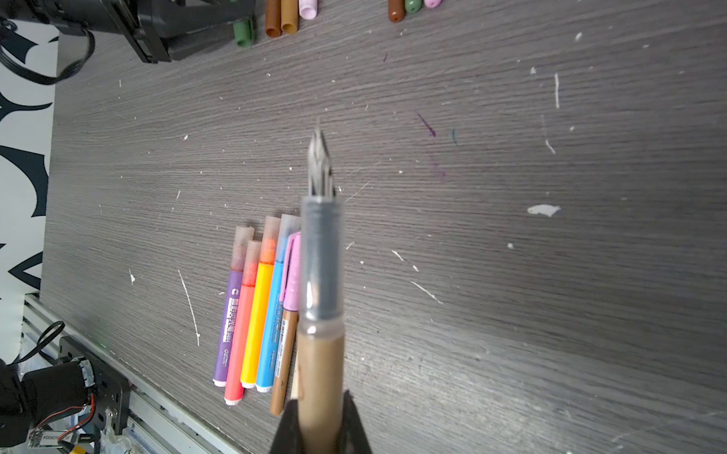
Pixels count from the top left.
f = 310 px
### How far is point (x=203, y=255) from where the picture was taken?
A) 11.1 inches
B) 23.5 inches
A

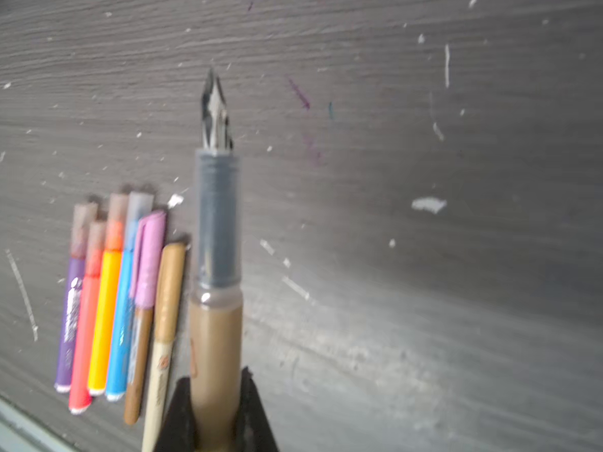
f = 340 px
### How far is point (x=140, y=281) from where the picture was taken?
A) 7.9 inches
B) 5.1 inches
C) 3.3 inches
A

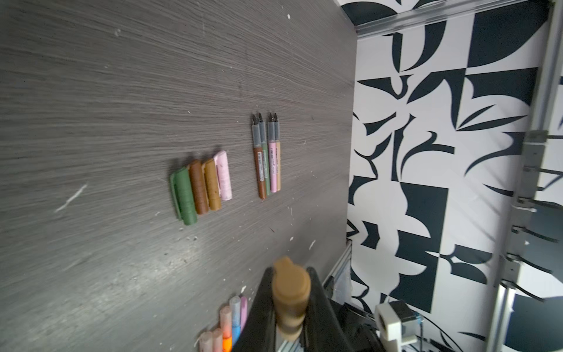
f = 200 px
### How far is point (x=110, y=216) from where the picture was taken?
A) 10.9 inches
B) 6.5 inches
B

